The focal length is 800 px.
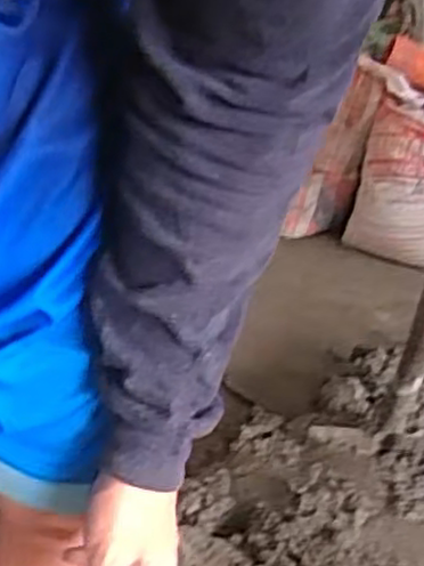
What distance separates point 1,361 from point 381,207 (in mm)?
1768

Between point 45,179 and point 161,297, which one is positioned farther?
point 45,179

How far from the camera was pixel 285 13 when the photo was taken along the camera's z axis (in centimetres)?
36.4

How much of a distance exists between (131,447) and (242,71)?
0.211 meters

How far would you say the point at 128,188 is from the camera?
43.5 cm

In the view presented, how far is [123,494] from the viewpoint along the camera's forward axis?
1.497ft

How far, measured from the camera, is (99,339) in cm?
46.2

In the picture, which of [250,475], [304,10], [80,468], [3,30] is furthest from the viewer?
[250,475]

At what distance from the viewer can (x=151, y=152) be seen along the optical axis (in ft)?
1.393

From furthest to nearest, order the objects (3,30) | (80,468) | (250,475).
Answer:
(250,475)
(80,468)
(3,30)

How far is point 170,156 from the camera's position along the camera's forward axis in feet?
1.382

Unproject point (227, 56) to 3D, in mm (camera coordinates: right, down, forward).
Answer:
(7, -104, 388)

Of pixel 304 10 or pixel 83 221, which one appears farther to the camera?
pixel 83 221

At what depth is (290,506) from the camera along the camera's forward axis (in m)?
1.075

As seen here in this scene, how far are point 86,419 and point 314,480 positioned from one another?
710 millimetres

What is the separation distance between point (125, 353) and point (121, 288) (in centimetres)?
3.7

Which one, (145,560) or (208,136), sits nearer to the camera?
(208,136)

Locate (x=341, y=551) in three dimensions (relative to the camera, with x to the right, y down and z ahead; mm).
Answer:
(169, 351, 1005)

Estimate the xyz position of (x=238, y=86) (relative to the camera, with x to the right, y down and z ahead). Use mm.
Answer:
(13, -93, 396)

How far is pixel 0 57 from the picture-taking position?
45.5cm

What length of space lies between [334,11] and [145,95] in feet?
0.353

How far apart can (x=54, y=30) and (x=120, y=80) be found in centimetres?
4.4

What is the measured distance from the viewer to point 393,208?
6.990 ft
